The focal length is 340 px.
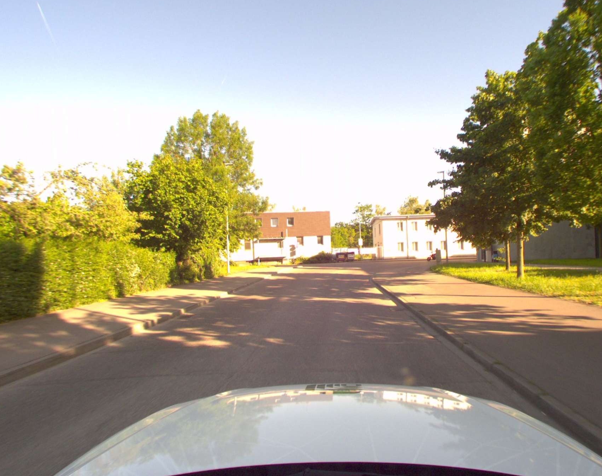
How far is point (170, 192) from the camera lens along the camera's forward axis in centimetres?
1832

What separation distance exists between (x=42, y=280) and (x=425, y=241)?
4833 centimetres

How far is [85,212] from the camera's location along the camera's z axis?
11.3 m

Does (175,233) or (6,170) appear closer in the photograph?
(6,170)

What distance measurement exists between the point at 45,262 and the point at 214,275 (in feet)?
44.4

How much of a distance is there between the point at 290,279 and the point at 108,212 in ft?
32.4

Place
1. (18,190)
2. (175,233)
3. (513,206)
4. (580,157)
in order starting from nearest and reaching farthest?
1. (580,157)
2. (18,190)
3. (513,206)
4. (175,233)

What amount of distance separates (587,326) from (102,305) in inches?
503

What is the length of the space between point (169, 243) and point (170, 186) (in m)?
3.07

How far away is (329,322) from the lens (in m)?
7.51

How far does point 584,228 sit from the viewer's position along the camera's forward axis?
970 inches

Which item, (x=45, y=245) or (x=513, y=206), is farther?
(x=513, y=206)

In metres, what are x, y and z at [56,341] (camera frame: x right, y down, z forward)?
(-4.52, 1.92, 6.74)

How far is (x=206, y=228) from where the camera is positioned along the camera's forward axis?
1940cm

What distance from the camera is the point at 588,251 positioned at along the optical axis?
24546 millimetres

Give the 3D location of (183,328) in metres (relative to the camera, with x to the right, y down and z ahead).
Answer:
(-2.64, 2.04, 7.99)

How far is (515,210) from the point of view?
36.0 feet

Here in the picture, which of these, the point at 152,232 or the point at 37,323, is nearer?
the point at 37,323

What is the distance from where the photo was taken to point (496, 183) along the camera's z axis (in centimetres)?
1193

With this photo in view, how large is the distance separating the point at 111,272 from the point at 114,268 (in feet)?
0.59

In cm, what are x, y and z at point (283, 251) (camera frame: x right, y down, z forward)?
(-236, 211, 5055)

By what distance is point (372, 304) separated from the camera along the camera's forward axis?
388 inches

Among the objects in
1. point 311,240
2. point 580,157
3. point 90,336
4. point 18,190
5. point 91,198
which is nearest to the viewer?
point 90,336
